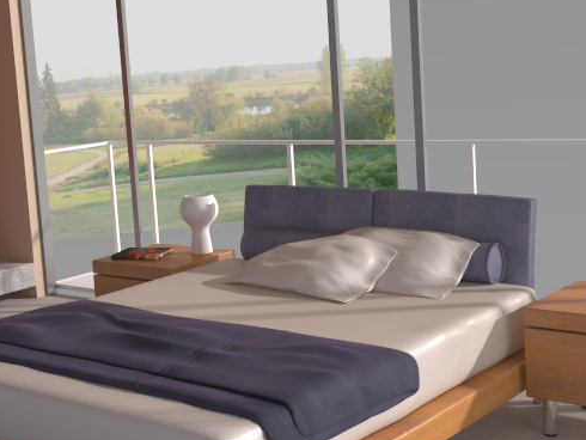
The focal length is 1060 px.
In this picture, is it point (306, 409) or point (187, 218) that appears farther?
point (187, 218)

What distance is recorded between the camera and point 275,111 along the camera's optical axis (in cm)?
2535

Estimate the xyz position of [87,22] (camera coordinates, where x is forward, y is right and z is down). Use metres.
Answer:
(23.97, -4.70, -4.55)

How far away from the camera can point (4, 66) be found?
7581 millimetres

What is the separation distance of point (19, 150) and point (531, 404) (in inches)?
167

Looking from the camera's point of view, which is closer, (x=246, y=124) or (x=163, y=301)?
(x=163, y=301)

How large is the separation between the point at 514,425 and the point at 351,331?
1.01 metres

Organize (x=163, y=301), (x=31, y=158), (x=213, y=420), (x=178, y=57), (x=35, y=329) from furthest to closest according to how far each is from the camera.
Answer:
(x=178, y=57) → (x=31, y=158) → (x=163, y=301) → (x=35, y=329) → (x=213, y=420)

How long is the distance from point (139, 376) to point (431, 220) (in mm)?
2036

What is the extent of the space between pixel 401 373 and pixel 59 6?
21359mm

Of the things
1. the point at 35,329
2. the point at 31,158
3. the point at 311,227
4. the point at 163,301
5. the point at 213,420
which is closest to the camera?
the point at 213,420

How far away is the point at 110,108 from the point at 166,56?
1.78m

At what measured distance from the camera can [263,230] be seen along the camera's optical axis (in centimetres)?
575

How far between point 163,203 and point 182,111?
2.23 meters

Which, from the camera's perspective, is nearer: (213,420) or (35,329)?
(213,420)

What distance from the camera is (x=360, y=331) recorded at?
169 inches

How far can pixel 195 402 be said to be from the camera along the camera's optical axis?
350 cm

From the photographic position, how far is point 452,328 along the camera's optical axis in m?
4.32

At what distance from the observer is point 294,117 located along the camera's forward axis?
25492 millimetres

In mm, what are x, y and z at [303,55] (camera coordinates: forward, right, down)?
(25325, 233, -3905)

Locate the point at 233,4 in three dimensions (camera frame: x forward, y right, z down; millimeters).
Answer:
(24749, -1381, -5050)

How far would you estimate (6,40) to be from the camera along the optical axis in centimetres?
752

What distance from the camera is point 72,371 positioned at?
3.86 metres
